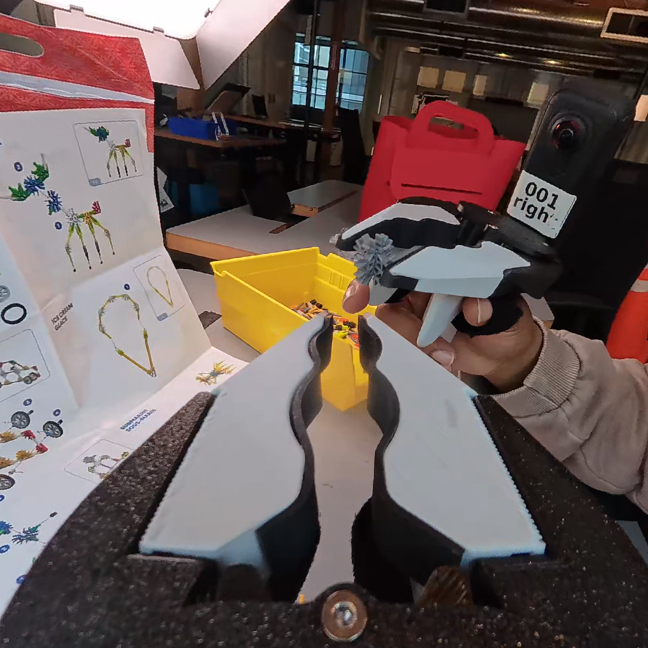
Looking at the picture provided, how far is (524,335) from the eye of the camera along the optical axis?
268 millimetres

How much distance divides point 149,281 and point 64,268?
0.340 feet

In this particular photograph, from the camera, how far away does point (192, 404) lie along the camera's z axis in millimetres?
95

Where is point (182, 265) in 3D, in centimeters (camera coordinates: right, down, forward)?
(-33.0, -12.9, 99.8)

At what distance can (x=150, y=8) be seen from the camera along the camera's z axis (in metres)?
0.592

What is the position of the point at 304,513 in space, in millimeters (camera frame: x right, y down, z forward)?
(-3, 34, 68)

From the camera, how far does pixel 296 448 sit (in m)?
0.080

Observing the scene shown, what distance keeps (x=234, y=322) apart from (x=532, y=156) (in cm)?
45.8

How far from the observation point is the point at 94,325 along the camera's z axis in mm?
427

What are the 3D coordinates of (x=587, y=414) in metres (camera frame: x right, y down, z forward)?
(0.236, 0.082, 0.337)

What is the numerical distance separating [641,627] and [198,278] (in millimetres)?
817

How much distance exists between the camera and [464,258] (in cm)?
18.4

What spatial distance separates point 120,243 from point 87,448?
21.1 centimetres

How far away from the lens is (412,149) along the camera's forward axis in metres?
0.946

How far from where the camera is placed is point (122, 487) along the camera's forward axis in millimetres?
73

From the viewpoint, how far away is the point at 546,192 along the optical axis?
0.253 m
